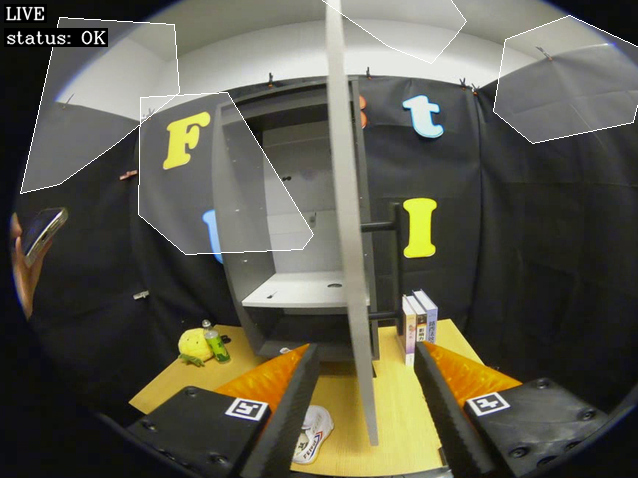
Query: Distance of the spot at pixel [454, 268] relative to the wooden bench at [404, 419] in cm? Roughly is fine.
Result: 82 centimeters
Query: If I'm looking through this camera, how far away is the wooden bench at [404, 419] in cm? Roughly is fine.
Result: 39 centimeters
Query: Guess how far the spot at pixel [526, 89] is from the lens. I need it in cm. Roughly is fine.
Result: 47 centimeters
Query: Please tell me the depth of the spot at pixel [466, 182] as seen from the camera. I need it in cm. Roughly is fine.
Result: 91 centimeters
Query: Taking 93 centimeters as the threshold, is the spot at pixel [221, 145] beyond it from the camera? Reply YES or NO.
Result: NO
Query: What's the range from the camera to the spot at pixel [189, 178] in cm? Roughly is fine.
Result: 94 centimeters
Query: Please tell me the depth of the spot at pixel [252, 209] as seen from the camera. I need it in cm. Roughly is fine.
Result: 72 centimeters
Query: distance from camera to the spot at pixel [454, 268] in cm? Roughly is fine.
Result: 99 centimeters
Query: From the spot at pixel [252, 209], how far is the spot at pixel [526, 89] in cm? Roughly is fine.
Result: 113 centimeters
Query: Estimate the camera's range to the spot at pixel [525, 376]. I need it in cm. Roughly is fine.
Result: 58 centimeters
